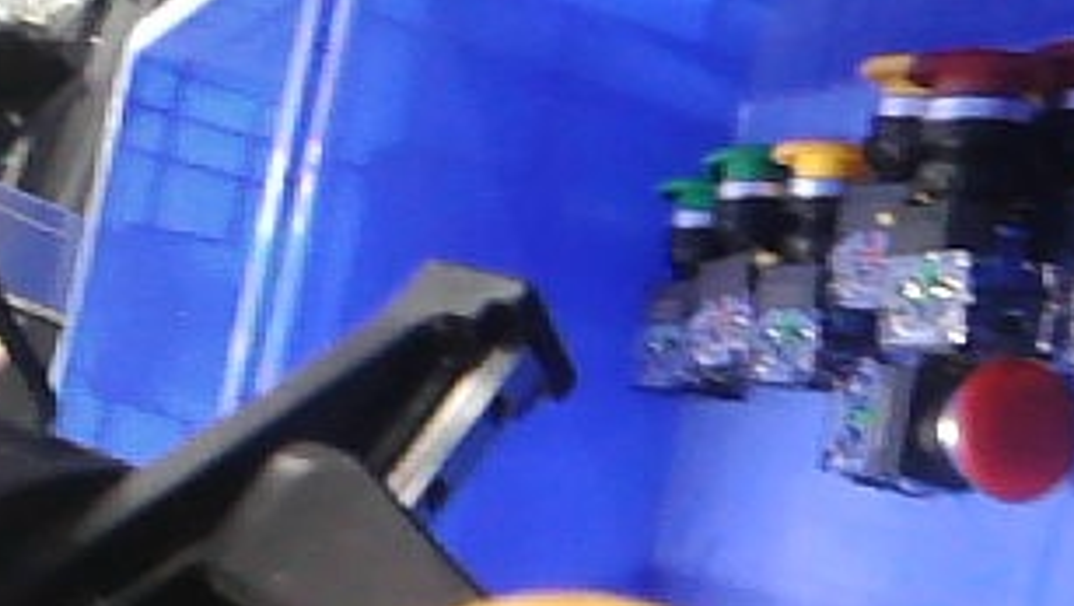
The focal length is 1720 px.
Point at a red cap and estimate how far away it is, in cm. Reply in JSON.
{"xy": [1016, 408], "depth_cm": 45.4}
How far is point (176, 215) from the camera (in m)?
1.050
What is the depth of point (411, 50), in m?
0.598
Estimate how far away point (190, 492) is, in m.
0.203
